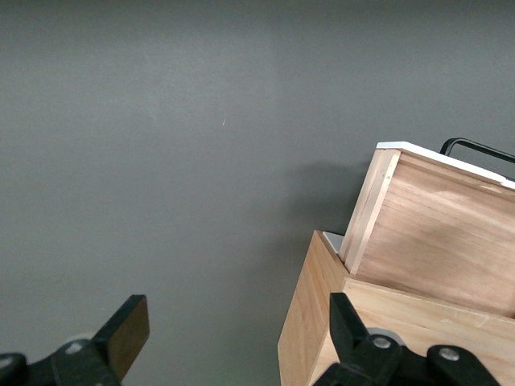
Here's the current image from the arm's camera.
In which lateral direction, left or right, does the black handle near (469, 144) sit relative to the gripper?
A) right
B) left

A) right

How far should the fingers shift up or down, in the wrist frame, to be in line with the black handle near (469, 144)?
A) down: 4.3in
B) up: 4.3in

B) up: 4.3in

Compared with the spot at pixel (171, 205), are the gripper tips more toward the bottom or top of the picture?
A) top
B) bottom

B) bottom

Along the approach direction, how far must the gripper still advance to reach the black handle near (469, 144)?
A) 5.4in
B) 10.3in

B) 10.3in

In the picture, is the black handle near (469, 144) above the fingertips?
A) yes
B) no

A) yes

